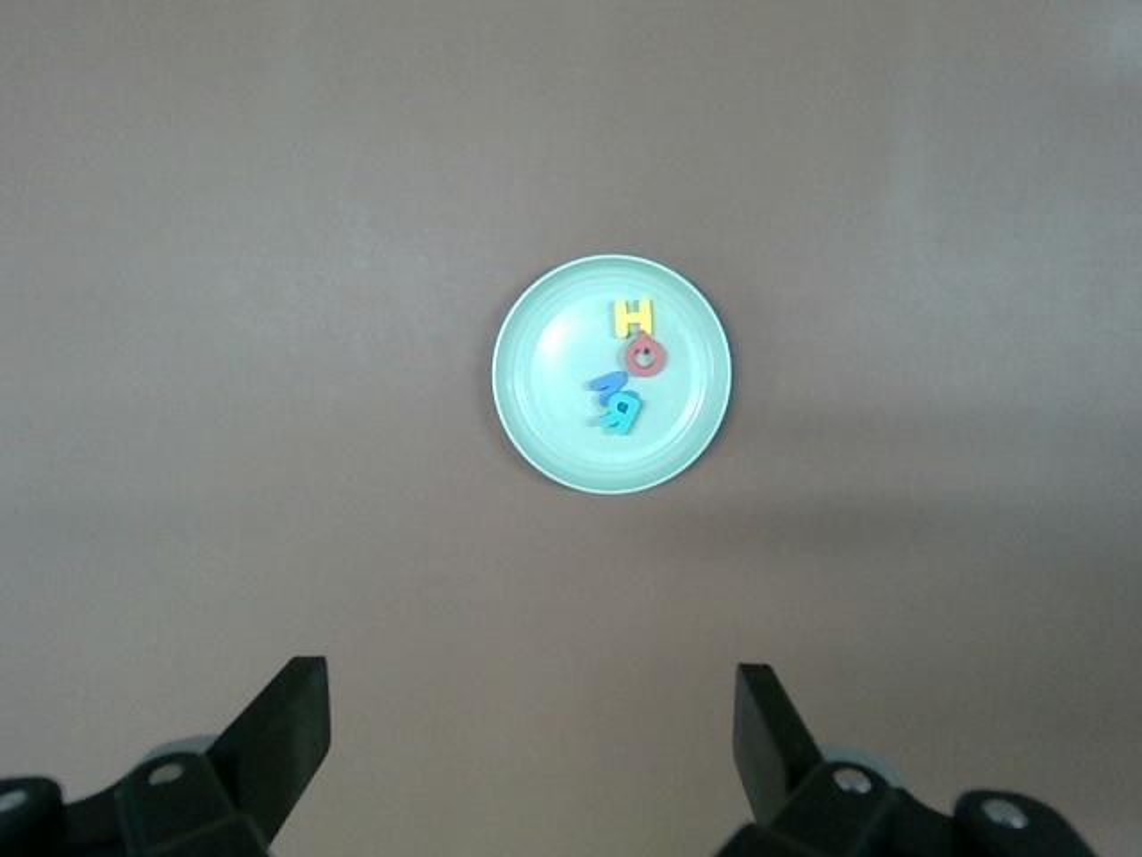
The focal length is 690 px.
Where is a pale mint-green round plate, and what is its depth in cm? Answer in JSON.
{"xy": [557, 343], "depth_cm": 59.6}
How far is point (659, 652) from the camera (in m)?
0.63
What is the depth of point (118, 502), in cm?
62.6
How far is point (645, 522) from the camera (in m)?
0.62
